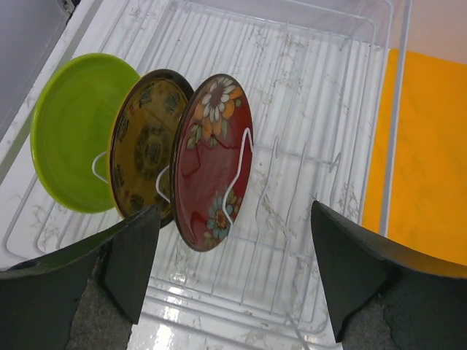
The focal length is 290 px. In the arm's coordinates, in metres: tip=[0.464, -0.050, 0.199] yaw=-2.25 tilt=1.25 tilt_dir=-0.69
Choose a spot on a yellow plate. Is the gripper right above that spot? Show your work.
Yellow plate: at (153, 107)
Where the gripper would land: (232, 251)
Gap right in the image ≈ -0.071 m
Gap up in the image ≈ 0.112 m
Image right, in the arm's axes = (cos(yaw), sin(yaw)) = (cos(-2.25), sin(-2.25)) = (-0.628, -0.778)
Image up, in the arm's axes = (-sin(yaw), cos(yaw)) = (0.778, -0.628)
Move = gap right × image right + gap up × image up = -0.071 × (-0.628, -0.778) + 0.112 × (0.778, -0.628) = (0.132, -0.015) m
Target = tip + move = (0.464, -0.050) + (0.132, -0.015) = (0.596, -0.065) m
Length of the move = √(0.132² + (-0.015)²) = 0.133 m
Lined up (within 0.02 m)? 0.133 ≥ 0.02, so no
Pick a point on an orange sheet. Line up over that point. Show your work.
Orange sheet: at (428, 202)
Where the gripper would land: (232, 251)
Gap right in the image ≈ 0.234 m
Gap up in the image ≈ 0.054 m
Image right, in the arm's axes = (cos(yaw), sin(yaw)) = (cos(-2.25), sin(-2.25)) = (-0.628, -0.778)
Image up, in the arm's axes = (-sin(yaw), cos(yaw)) = (0.778, -0.628)
Move = gap right × image right + gap up × image up = 0.234 × (-0.628, -0.778) + 0.054 × (0.778, -0.628) = (-0.105, -0.216) m
Target = tip + move = (0.464, -0.050) + (-0.105, -0.216) = (0.359, -0.266) m
Length of the move = √((-0.105)² + (-0.216)²) = 0.240 m
Already lined up (within 0.02 m)? 0.240 ≥ 0.02, so no
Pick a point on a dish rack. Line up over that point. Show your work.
Dish rack: at (307, 58)
Where the gripper would land: (232, 251)
Gap right in the image ≈ 0.106 m
Gap up in the image ≈ 0.262 m
Image right, in the arm's axes = (cos(yaw), sin(yaw)) = (cos(-2.25), sin(-2.25)) = (-0.628, -0.778)
Image up, in the arm's axes = (-sin(yaw), cos(yaw)) = (0.778, -0.628)
Move = gap right × image right + gap up × image up = 0.106 × (-0.628, -0.778) + 0.262 × (0.778, -0.628) = (0.137, -0.247) m
Target = tip + move = (0.464, -0.050) + (0.137, -0.247) = (0.601, -0.297) m
Length of the move = √(0.137² + (-0.247)²) = 0.282 m
Already lined up (within 0.02 m)? 0.282 ≥ 0.02, so no
